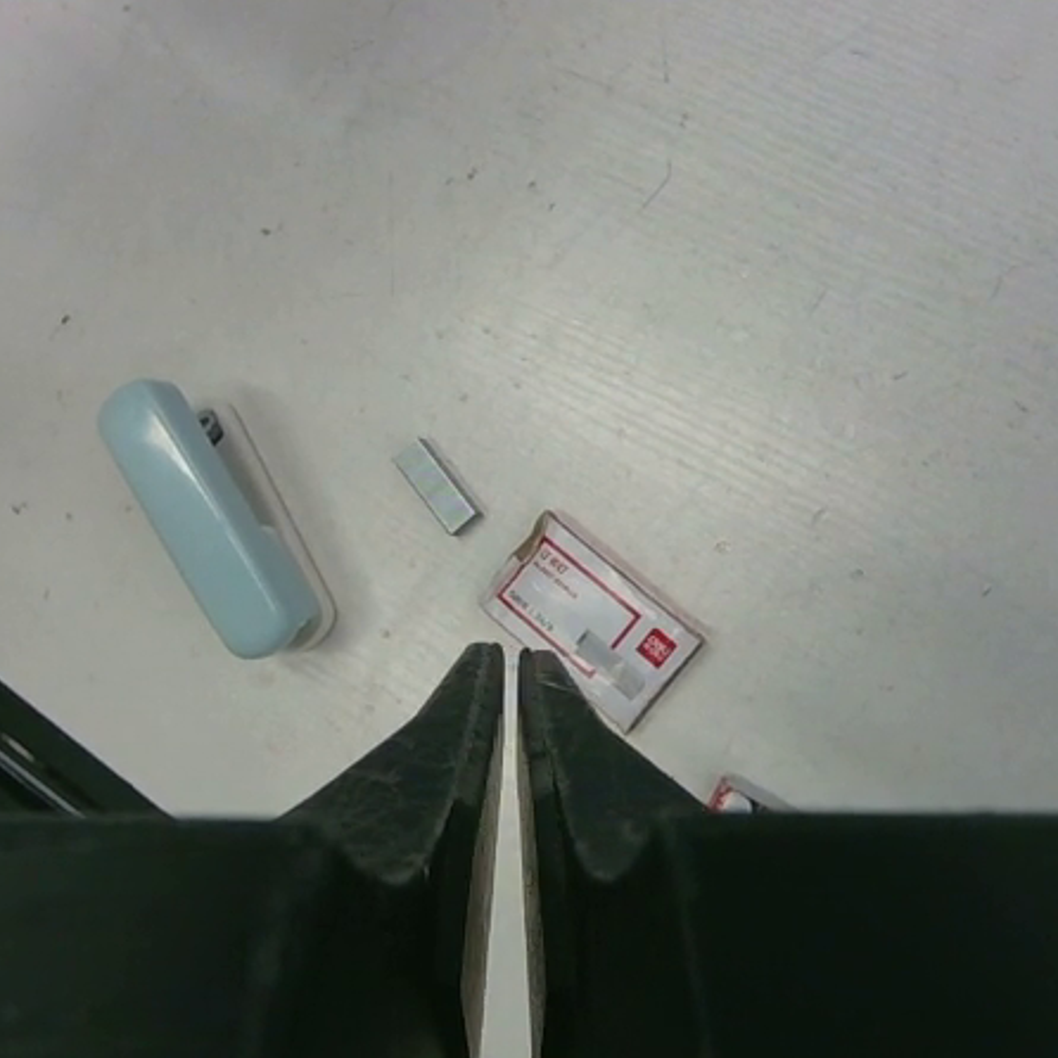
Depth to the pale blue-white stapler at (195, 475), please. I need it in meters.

0.310 meters

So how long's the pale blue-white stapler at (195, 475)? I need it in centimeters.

10.4 centimeters

